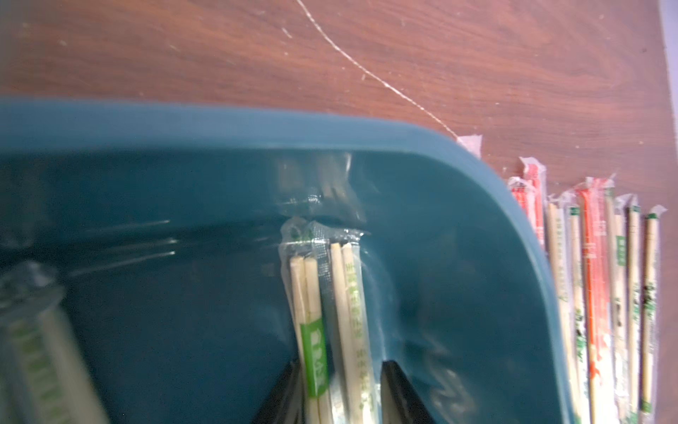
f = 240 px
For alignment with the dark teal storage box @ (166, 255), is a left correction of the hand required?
Yes
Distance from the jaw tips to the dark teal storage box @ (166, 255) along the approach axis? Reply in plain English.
6 mm in the pointing direction.
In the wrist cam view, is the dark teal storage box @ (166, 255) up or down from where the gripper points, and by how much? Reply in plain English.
Looks like 44 mm up.
